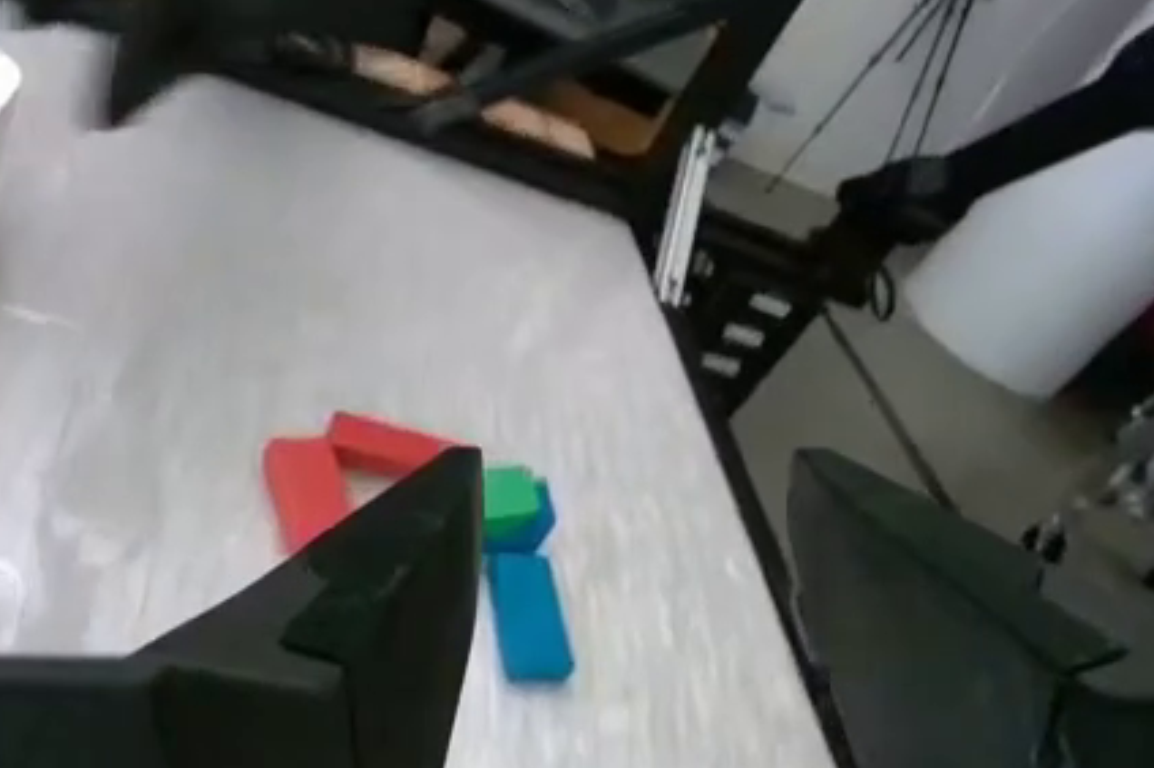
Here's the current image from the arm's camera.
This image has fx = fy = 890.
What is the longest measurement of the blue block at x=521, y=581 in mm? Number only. 62
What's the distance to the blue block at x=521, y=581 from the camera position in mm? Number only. 418
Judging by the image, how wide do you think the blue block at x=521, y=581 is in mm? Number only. 31
